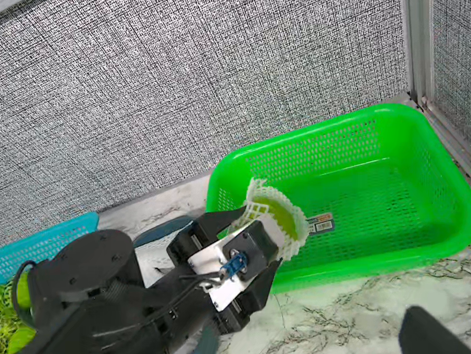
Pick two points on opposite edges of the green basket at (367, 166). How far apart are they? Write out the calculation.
Real span ≈ 25.1 cm
Edges: (316, 124), (365, 276)
Span in pixels = √((365 - 316)² + (276 - 124)²) = 160 px
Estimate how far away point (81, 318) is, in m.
0.094
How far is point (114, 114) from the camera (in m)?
0.649
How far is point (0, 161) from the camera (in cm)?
70.2
